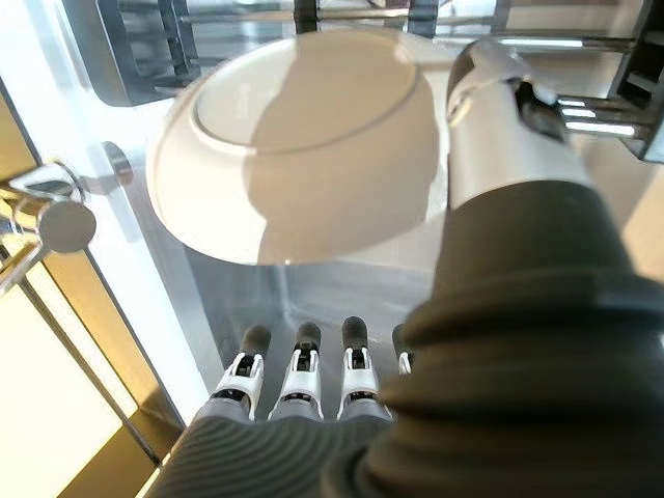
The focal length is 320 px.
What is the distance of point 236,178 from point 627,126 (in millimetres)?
184

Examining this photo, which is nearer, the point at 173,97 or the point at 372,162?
the point at 372,162

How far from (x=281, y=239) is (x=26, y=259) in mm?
199

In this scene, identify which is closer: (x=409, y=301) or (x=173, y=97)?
(x=173, y=97)

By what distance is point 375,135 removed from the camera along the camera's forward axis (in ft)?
0.410

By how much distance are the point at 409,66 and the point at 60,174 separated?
0.274 metres

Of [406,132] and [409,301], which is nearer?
[406,132]

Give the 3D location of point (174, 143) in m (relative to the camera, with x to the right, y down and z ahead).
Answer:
(-0.071, -0.052, 0.151)

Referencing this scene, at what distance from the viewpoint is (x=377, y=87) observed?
14.1 cm

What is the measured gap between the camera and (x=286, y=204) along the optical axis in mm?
124

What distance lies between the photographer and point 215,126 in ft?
0.495

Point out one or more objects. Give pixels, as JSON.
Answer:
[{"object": "white plate", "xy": [301, 156]}]

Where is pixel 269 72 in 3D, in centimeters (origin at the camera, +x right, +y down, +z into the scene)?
(-3.0, -9.7, 17.0)

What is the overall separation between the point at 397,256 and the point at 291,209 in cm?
41.1

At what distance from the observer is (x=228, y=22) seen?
0.244 m

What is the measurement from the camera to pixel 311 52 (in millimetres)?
173

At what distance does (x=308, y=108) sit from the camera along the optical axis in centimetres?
14.3

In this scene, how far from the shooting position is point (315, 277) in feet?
1.922
